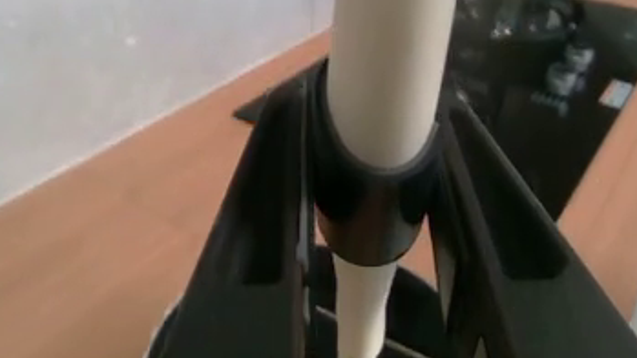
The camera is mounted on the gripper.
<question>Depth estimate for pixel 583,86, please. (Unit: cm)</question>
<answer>roughly 75.9 cm</answer>
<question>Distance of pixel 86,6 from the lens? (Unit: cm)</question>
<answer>roughly 63.5 cm</answer>
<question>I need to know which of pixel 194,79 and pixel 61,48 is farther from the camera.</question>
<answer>pixel 194,79</answer>
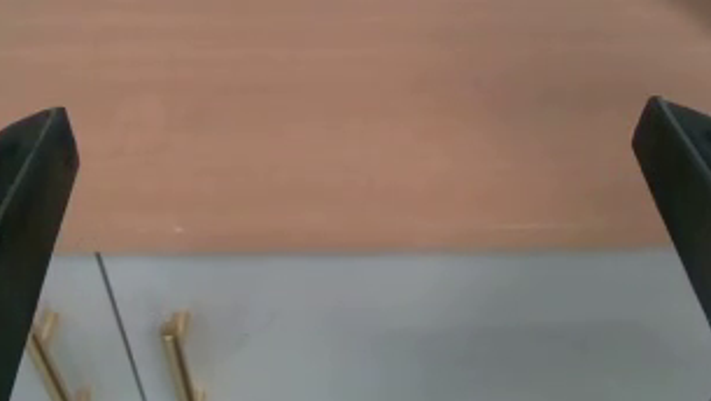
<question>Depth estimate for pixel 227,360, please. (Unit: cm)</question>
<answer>roughly 47.8 cm</answer>
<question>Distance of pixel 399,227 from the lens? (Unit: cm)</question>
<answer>roughly 39.3 cm</answer>
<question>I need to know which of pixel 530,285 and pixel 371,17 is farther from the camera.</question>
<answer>pixel 371,17</answer>
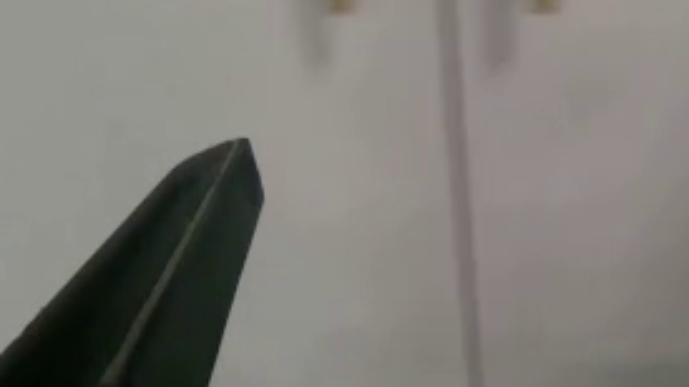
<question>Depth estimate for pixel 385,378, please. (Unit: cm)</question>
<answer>roughly 56.4 cm</answer>
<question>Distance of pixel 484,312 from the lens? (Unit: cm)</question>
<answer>roughly 49.8 cm</answer>
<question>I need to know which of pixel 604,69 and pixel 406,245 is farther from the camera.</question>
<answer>pixel 406,245</answer>
